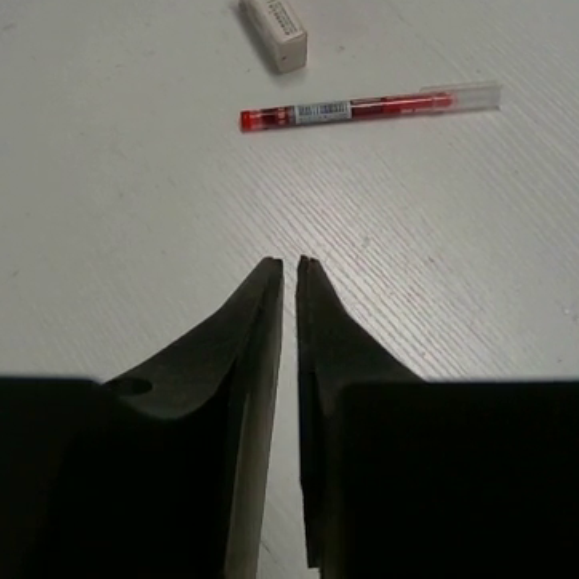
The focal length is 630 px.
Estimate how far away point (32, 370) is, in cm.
28.8
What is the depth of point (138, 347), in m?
0.293
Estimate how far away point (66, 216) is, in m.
0.314
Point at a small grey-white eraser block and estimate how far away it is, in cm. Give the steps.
Location: (272, 16)
Edges: (254, 25), (289, 7)
Size in the image = √((289 − 254)² + (25 − 7)²) = 39 px
Physical size ≈ 2.1 cm
Distance from the camera = focal length × physical size ÷ size in the image = 630 × 2.1 ÷ 39 = 33.9 cm
